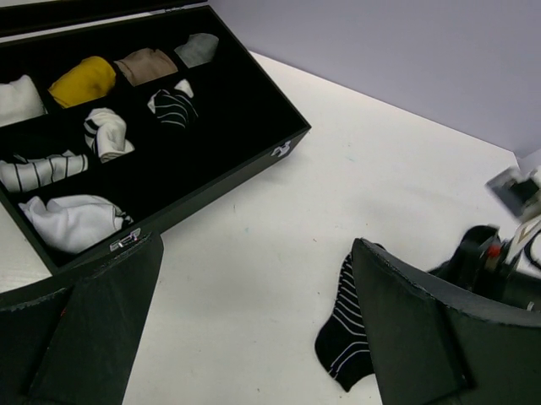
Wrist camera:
Tell me the distance from the camera to the sock at pixel (106,139). Give it in centimeters. Roughly is fine. Digits only.

36

How far are the tips of the gripper jaws from the fabric at pixel (145,65), in centimeters? Roughly is fine. Digits only.

38

How big is the sideways gap from the hand to the sock at pixel (106,139), and which way, in centimeters? Roughly is fine. Digits only. Count left as positive.

18

